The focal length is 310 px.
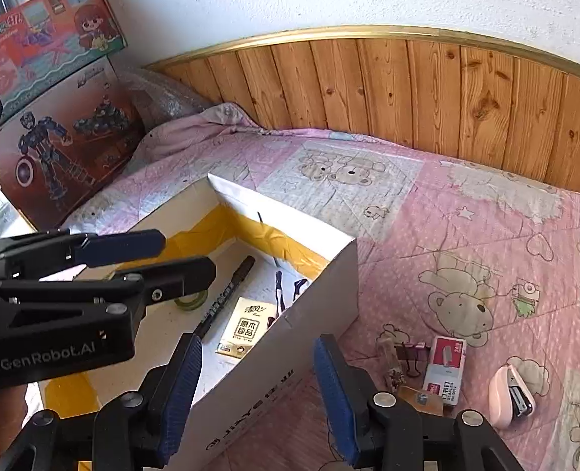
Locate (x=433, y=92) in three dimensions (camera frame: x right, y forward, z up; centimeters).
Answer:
(23.5, 41.6, 23.2)

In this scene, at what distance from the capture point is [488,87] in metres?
0.364

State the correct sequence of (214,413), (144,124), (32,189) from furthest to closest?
(144,124)
(32,189)
(214,413)

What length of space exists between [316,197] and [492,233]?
270mm

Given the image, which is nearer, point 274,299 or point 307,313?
point 307,313

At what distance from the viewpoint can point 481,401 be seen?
0.694 ft

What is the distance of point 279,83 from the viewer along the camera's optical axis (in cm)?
53.6

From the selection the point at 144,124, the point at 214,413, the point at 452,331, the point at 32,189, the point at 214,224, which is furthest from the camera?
the point at 144,124

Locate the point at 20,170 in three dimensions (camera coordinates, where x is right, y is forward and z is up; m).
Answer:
(-0.643, 0.513, 0.178)

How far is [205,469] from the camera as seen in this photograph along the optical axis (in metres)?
0.215

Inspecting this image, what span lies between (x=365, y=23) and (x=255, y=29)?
0.188 metres

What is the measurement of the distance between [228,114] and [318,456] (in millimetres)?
670

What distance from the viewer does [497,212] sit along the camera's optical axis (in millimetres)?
364

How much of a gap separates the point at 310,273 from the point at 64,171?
69.8 centimetres

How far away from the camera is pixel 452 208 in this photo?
39.7 cm

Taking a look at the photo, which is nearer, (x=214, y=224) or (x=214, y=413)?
(x=214, y=413)

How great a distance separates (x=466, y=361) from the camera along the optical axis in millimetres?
243

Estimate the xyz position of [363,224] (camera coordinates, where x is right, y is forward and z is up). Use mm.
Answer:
(102, 415, 16)

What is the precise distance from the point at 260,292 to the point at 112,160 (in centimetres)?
64.8

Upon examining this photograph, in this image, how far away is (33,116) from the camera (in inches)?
19.73

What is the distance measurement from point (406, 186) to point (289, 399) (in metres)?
0.350

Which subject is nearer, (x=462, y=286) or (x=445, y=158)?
(x=462, y=286)

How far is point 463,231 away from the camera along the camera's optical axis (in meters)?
0.365
